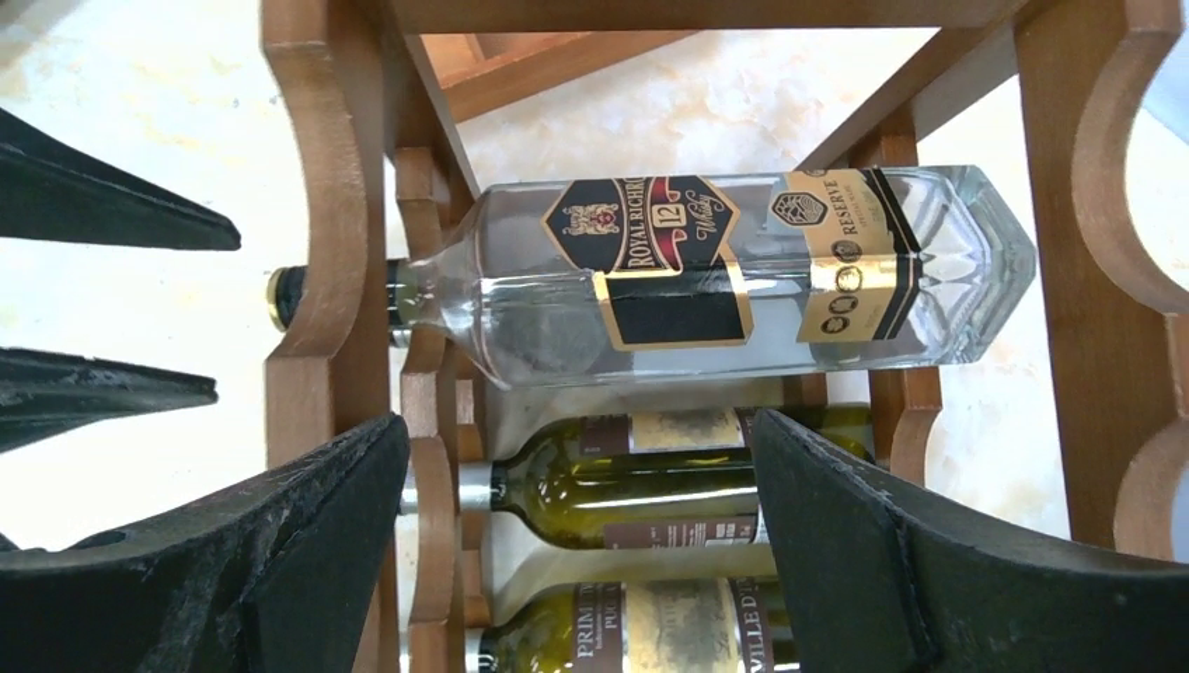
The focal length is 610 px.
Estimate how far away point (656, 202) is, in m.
0.219
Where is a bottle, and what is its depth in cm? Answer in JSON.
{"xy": [683, 276], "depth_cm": 19.8}
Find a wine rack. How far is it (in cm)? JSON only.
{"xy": [348, 56], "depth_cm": 14.5}
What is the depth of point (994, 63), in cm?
20.6
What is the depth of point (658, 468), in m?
0.312
